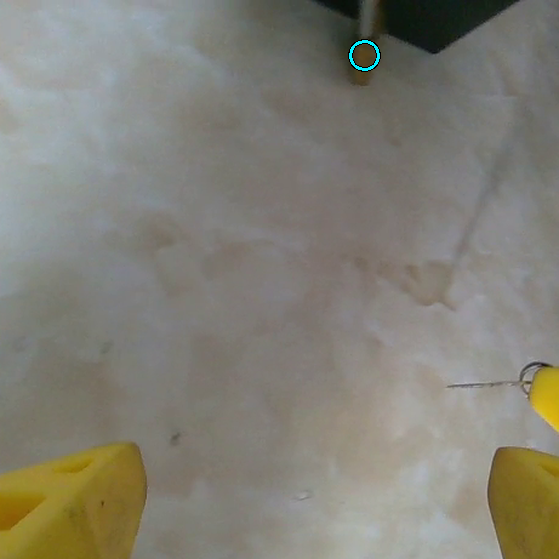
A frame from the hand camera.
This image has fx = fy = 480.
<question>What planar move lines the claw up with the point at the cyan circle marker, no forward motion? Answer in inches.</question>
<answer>Right by 0.8 inches; up by 3.0 inches.</answer>
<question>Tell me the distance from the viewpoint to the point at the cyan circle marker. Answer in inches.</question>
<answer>8.6 inches.</answer>
